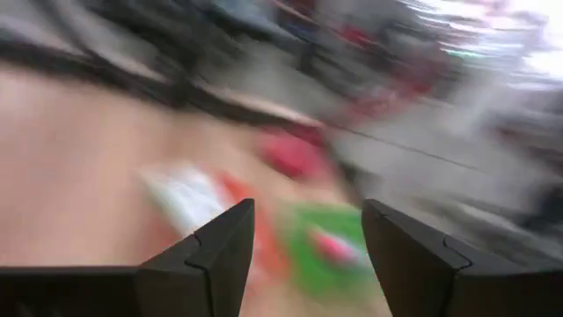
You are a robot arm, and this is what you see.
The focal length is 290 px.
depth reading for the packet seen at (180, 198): 12.2 inches
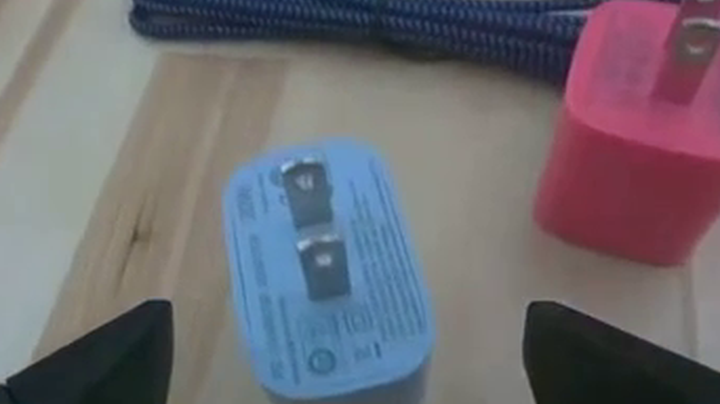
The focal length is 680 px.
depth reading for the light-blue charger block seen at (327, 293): 3.9 inches
